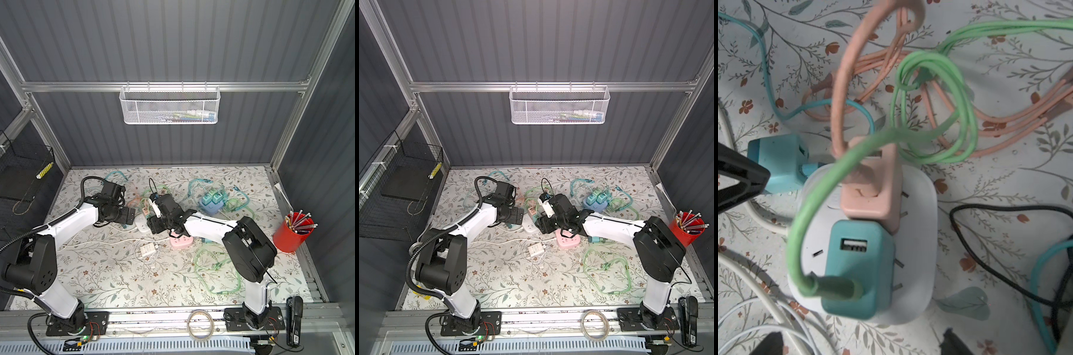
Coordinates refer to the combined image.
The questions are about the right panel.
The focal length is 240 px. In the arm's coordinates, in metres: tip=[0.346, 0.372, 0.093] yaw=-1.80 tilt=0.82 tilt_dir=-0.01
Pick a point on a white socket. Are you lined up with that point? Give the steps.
White socket: pixel (920, 207)
Going straight down, the gripper lands at: (885, 323)
Gap right in the image ≈ 0.029 m
Gap up in the image ≈ 0.067 m
Image right, in the arm's axes = (cos(yaw), sin(yaw)) = (cos(-1.80), sin(-1.80)) = (-0.227, -0.974)
Image up, in the arm's axes = (-sin(yaw), cos(yaw)) = (0.974, -0.227)
Move = gap right * image right + gap up * image up = 0.029 * (-0.227, -0.974) + 0.067 * (0.974, -0.227) = (0.059, -0.043) m
Goal = tip + move = (0.346, 0.372) + (0.059, -0.043) = (0.405, 0.329) m
Length of the move = sqrt(0.059^2 + (-0.043)^2) = 0.073 m
Lined up (within 0.02 m)? 0.073 >= 0.02, so no
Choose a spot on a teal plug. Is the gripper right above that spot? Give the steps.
Teal plug: pixel (857, 267)
Going straight down, the gripper lands at: (885, 323)
Gap right in the image ≈ -0.001 m
Gap up in the image ≈ 0.029 m
Image right, in the arm's axes = (cos(yaw), sin(yaw)) = (cos(-1.80), sin(-1.80)) = (-0.227, -0.974)
Image up, in the arm's axes = (-sin(yaw), cos(yaw)) = (0.974, -0.227)
Move = gap right * image right + gap up * image up = -0.001 * (-0.227, -0.974) + 0.029 * (0.974, -0.227) = (0.028, -0.006) m
Goal = tip + move = (0.346, 0.372) + (0.028, -0.006) = (0.374, 0.366) m
Length of the move = sqrt(0.028^2 + (-0.006)^2) = 0.029 m
Lined up (within 0.02 m)? 0.029 >= 0.02, so no
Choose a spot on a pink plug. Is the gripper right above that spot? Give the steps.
Pink plug: pixel (874, 188)
Going straight down, the gripper lands at: (885, 323)
Gap right in the image ≈ 0.009 m (measured in the arm's xy plane; from this camera angle, the point appears left of the landing spot)
Gap up in the image ≈ 0.060 m
Image right, in the arm's axes = (cos(yaw), sin(yaw)) = (cos(-1.80), sin(-1.80)) = (-0.227, -0.974)
Image up, in the arm's axes = (-sin(yaw), cos(yaw)) = (0.974, -0.227)
Move = gap right * image right + gap up * image up = 0.009 * (-0.227, -0.974) + 0.060 * (0.974, -0.227) = (0.056, -0.022) m
Goal = tip + move = (0.346, 0.372) + (0.056, -0.022) = (0.402, 0.350) m
Length of the move = sqrt(0.056^2 + (-0.022)^2) = 0.060 m
Lined up (within 0.02 m)? 0.060 >= 0.02, so no
